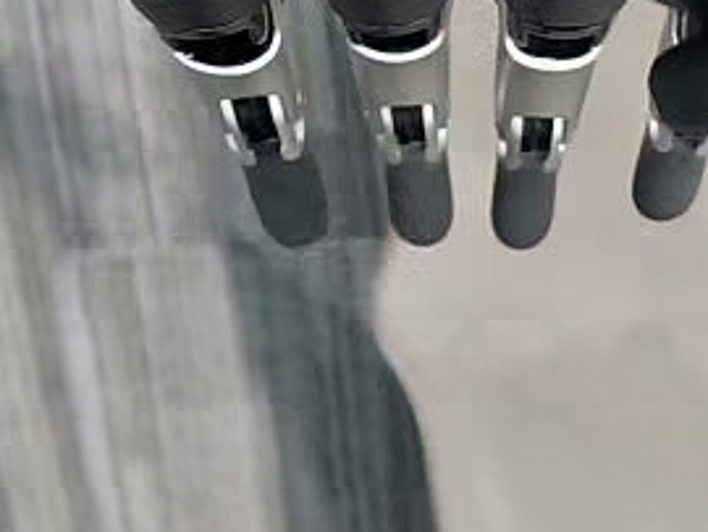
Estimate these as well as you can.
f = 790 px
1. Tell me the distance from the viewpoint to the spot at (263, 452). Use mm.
Roughly 585 mm
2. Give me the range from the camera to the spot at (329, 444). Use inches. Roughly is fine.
Roughly 23 in
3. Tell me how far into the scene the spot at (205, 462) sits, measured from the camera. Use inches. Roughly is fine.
Roughly 23 in
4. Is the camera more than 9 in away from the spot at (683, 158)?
No
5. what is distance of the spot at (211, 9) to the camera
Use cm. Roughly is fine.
Roughly 11 cm
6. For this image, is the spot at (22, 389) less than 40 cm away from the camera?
No
